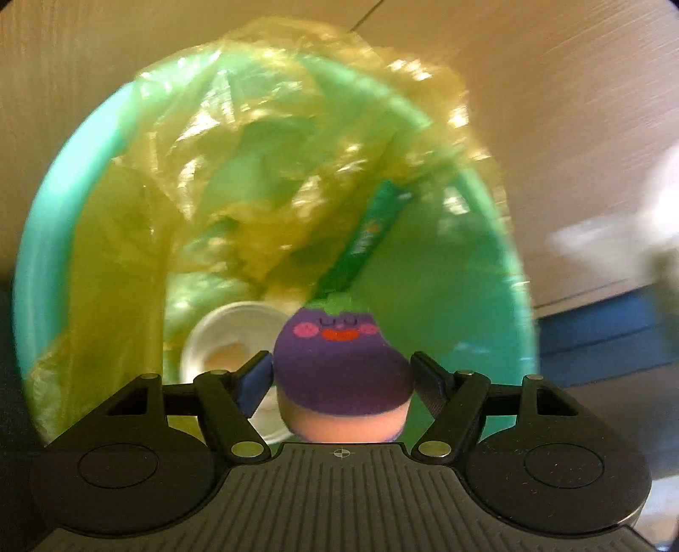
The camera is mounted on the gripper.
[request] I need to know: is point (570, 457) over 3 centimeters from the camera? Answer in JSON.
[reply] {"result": true}
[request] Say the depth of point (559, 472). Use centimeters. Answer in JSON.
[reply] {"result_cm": 4.1}
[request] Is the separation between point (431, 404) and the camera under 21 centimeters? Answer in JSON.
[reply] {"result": true}
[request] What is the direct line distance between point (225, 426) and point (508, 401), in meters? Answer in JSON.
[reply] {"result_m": 0.084}
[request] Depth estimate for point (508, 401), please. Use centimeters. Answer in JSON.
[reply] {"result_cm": 8.5}
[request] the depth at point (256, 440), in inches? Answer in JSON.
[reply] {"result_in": 2.4}
